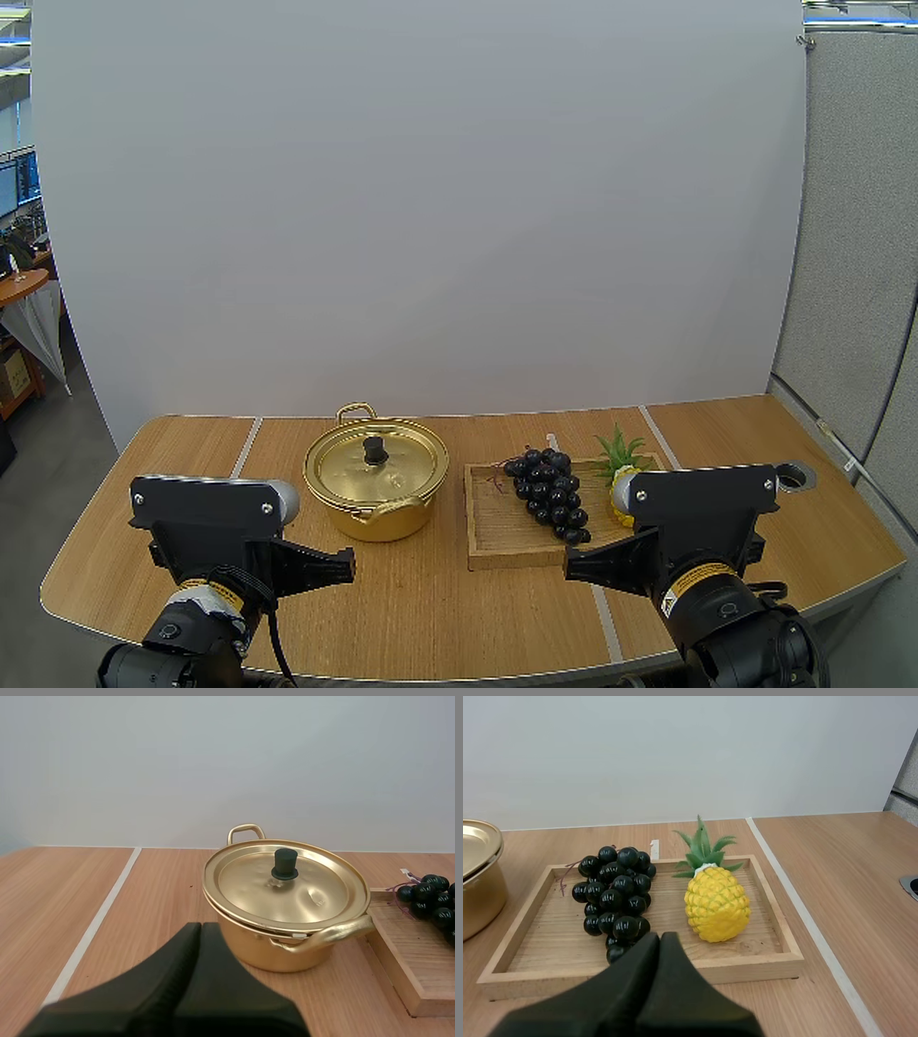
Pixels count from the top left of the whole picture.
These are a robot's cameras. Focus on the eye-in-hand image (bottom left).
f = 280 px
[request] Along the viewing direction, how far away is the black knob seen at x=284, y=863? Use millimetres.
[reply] Roughly 275 mm
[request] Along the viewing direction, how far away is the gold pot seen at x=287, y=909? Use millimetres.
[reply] Roughly 246 mm
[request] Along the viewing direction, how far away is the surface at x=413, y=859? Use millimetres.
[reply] Roughly 485 mm
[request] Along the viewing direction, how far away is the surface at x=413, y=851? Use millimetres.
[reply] Roughly 505 mm
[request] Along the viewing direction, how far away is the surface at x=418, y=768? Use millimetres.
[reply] Roughly 430 mm
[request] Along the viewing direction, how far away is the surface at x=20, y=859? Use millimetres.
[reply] Roughly 453 mm
